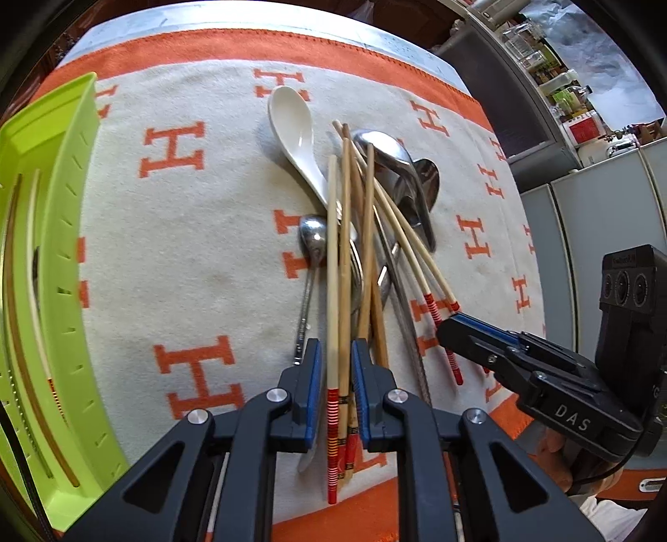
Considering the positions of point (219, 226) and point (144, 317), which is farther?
point (219, 226)

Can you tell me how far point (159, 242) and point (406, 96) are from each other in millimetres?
290

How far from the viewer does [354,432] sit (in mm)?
147

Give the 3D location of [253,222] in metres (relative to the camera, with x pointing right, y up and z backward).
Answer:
(-0.048, 0.037, -0.149)

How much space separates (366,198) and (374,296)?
6.4 cm

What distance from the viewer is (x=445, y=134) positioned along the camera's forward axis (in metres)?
0.25

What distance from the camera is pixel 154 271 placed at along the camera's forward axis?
0.400 ft

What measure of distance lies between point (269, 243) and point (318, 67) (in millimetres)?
197

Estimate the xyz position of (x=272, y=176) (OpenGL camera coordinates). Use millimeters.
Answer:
(-40, 71, -158)

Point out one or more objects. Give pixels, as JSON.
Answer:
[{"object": "green tray", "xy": [64, 267]}]

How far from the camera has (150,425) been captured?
0.348 ft

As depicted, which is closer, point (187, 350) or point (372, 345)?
point (187, 350)

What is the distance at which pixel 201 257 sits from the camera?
134mm

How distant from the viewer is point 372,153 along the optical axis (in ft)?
0.54

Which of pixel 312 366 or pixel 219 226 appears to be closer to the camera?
pixel 312 366

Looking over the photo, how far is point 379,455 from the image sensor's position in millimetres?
161

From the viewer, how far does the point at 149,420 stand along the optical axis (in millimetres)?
106

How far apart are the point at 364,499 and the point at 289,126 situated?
11.27 inches
